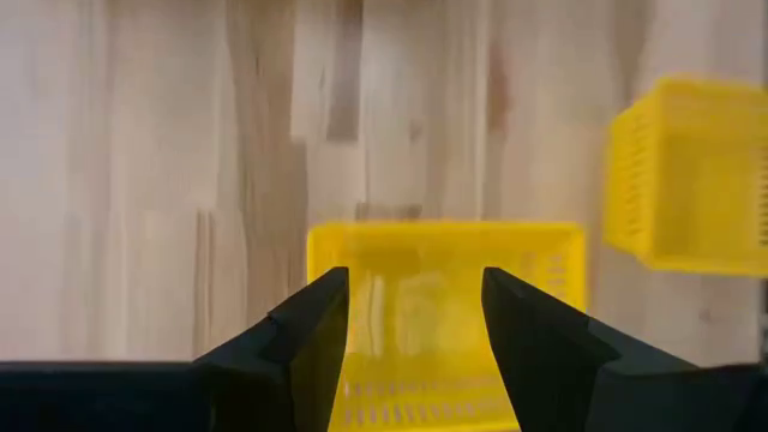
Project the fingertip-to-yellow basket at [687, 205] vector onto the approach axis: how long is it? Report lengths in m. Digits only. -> 0.187
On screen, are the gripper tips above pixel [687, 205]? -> no
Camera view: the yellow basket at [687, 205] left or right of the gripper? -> right
